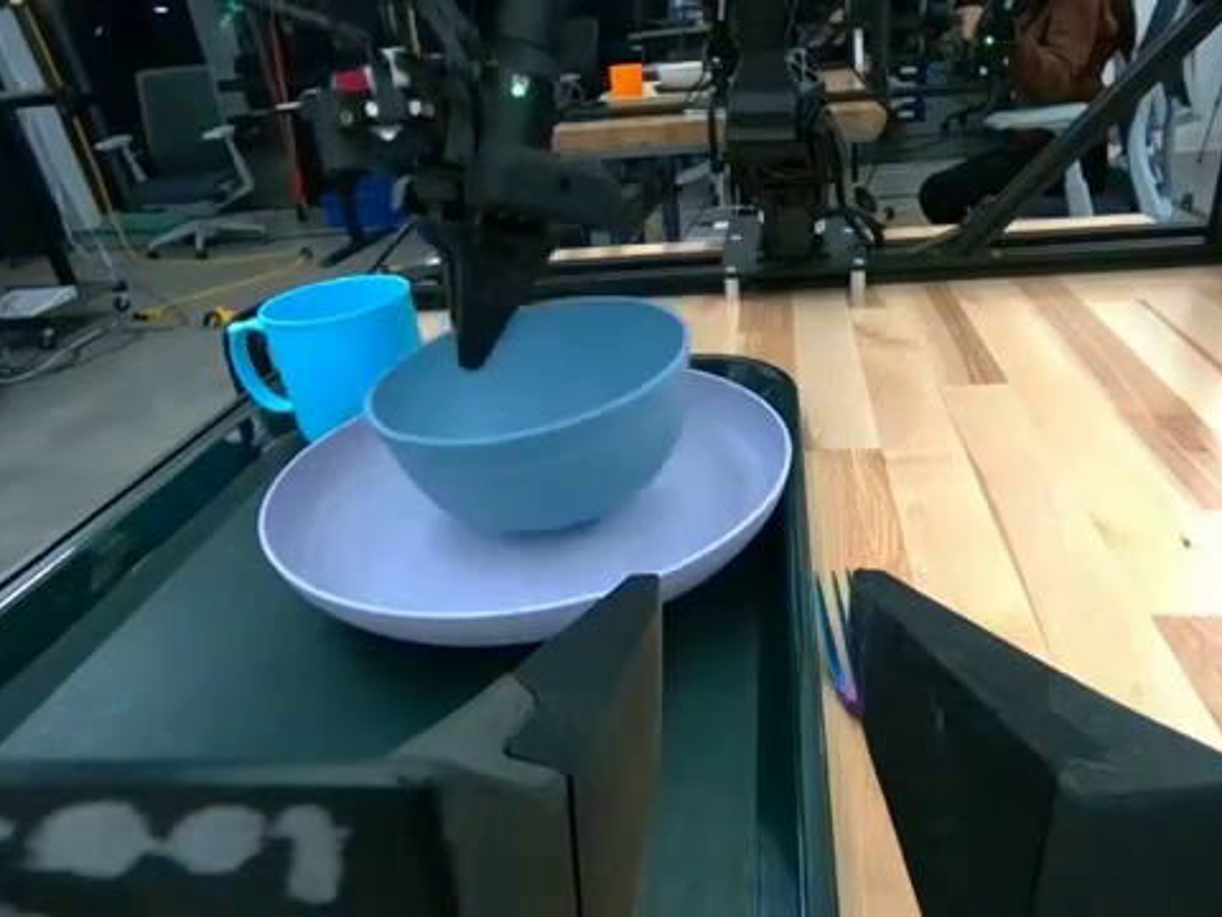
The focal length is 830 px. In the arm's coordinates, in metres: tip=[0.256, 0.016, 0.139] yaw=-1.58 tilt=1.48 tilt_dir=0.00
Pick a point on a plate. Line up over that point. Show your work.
Plate: pixel (355, 574)
Where the gripper would land: below the picture
Gap right in the picture ≈ -0.177 m
Gap up in the picture ≈ 0.229 m
Picture right, in the arm's axes = (cos(yaw), sin(yaw)) = (cos(-1.58), sin(-1.58)) = (-0.009, -1.000)
Picture up, in the arm's axes = (-sin(yaw), cos(yaw)) = (1.000, -0.009)
Move = gap right × picture right + gap up × picture up = -0.177 × (-0.009, -1.000) + 0.229 × (1.000, -0.009) = (0.231, 0.175) m
Target = tip + move = (0.256, 0.016) + (0.231, 0.175) = (0.487, 0.191) m
Length of the move = √(0.231² + 0.175²) = 0.290 m
Already lined up (within 0.02 m)? 0.290 ≥ 0.02, so no
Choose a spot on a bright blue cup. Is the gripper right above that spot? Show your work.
Bright blue cup: pixel (332, 345)
Where the gripper would land: below the picture
Gap right in the picture ≈ -0.220 m
Gap up in the picture ≈ 0.357 m
Picture right, in the arm's axes = (cos(yaw), sin(yaw)) = (cos(-1.58), sin(-1.58)) = (-0.009, -1.000)
Picture up, in the arm's axes = (-sin(yaw), cos(yaw)) = (1.000, -0.009)
Move = gap right × picture right + gap up × picture up = -0.220 × (-0.009, -1.000) + 0.357 × (1.000, -0.009) = (0.359, 0.217) m
Target = tip + move = (0.256, 0.016) + (0.359, 0.217) = (0.615, 0.233) m
Length of the move = √(0.359² + 0.217²) = 0.419 m
Lined up (within 0.02 m)? 0.419 ≥ 0.02, so no
